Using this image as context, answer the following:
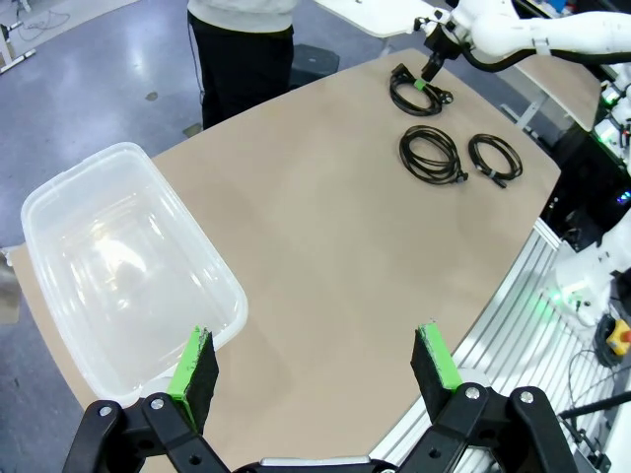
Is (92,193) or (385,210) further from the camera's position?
(385,210)

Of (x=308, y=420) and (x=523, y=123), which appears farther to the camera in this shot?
(x=523, y=123)

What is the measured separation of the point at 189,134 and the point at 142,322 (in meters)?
1.594

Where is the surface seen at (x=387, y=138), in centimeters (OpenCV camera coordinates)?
(15.9, -22.7, 74.0)

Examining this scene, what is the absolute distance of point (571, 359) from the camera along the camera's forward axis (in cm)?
73.3

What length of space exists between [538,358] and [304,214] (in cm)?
66.2

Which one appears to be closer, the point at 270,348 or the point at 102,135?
the point at 270,348

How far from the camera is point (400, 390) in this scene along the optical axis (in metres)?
0.488

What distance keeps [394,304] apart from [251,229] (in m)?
0.259

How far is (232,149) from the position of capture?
0.643m

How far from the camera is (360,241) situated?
0.598 metres

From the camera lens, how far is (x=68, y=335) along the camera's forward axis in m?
0.324

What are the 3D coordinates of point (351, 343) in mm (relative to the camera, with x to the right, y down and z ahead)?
(55, 147, 511)

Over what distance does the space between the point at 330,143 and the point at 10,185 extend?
1856mm

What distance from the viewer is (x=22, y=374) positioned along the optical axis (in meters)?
1.051

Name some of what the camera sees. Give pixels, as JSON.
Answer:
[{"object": "clear bin", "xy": [212, 266]}]

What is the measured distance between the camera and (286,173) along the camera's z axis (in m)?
0.638

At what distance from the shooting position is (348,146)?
70.4 centimetres
